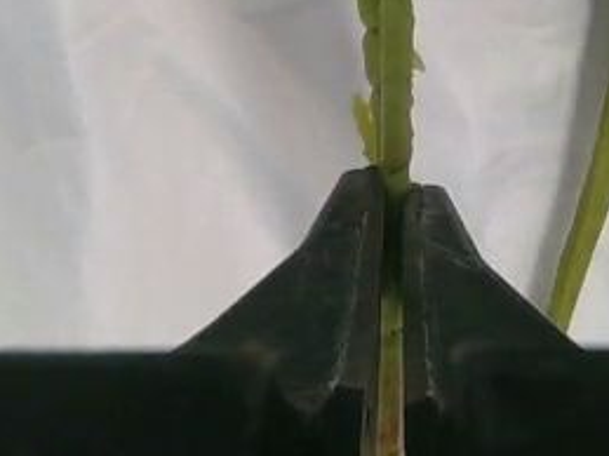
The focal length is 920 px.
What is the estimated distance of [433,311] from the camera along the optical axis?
3.61 inches

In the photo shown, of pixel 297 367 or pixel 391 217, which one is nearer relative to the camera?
pixel 297 367

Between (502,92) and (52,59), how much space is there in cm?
9.7

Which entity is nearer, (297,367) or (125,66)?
(297,367)

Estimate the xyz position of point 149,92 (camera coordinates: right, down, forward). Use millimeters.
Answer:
(-33, -30, 203)

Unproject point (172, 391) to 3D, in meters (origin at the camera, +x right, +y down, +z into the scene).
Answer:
(-0.005, 0.006, 0.035)

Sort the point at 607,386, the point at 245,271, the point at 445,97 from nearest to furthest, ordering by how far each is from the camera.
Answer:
the point at 607,386 < the point at 445,97 < the point at 245,271

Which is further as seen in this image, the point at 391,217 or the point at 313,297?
the point at 391,217

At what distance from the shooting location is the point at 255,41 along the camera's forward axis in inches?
7.71

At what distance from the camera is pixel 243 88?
0.20 m

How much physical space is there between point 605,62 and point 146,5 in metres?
0.10

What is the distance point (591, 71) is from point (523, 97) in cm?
1.6

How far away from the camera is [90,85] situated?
0.669ft

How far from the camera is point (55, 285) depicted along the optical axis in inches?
8.73

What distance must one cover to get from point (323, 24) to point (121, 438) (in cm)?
16.6

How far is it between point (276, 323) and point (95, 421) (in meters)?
0.06

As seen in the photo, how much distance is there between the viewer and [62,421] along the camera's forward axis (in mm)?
35

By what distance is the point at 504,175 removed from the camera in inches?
7.85

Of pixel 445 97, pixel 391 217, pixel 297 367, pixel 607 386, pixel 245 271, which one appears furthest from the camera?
pixel 245 271

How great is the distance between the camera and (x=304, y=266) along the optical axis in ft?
0.35

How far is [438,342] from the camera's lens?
0.08m

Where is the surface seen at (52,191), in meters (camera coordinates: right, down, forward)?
(-0.056, -0.009, 0.213)

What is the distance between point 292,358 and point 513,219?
13.0 centimetres
